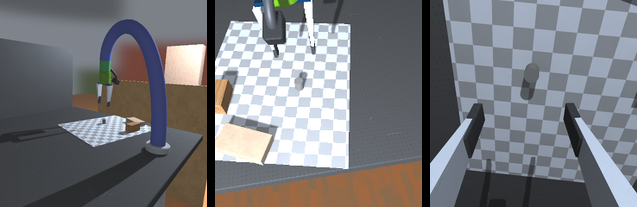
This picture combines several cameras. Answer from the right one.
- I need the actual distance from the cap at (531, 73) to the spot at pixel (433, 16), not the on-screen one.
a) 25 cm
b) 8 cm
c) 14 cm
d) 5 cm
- c
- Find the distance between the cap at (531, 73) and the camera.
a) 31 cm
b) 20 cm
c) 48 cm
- b
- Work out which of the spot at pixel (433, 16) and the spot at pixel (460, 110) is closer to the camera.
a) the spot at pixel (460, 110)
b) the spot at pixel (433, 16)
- b
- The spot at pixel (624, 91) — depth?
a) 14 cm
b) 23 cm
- b
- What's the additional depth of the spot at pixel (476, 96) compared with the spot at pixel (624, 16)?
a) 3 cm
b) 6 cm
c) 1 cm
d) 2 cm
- b
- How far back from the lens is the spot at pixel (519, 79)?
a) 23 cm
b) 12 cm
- a
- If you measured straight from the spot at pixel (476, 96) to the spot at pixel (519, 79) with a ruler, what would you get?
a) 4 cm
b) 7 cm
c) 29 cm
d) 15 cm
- b
